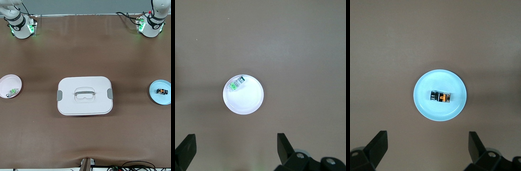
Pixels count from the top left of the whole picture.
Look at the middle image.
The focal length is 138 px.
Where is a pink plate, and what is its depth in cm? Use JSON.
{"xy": [250, 103], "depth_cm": 64.3}
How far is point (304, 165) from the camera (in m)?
0.09
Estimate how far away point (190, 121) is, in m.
0.67
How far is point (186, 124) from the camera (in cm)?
67.4
